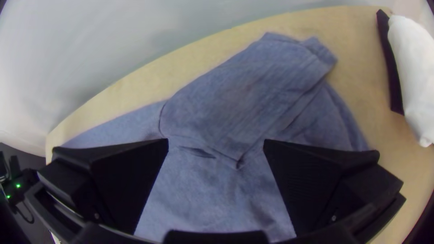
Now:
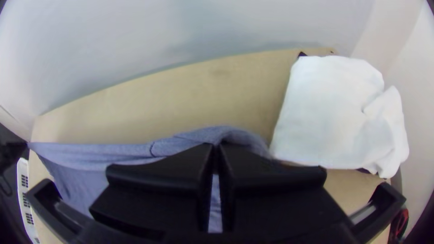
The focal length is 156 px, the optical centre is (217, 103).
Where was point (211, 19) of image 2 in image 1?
out of view
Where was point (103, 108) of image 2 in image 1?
[124, 108]
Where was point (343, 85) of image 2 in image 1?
out of view
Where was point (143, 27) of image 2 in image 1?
out of view
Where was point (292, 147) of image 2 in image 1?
out of view
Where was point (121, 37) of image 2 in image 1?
out of view
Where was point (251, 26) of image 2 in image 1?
out of view
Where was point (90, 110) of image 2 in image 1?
[105, 115]
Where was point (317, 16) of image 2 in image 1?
out of view
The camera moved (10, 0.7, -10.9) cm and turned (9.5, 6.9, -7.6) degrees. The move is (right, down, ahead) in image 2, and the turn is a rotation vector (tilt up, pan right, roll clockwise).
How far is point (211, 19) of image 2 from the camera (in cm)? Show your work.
Same point in image 1: out of view, so can't triangulate
Estimated depth ~ 28.7 cm
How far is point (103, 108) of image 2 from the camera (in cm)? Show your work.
Same point in image 1: (124, 108)
Lens distortion: too large to triangulate
Estimated depth ~ 28.7 cm
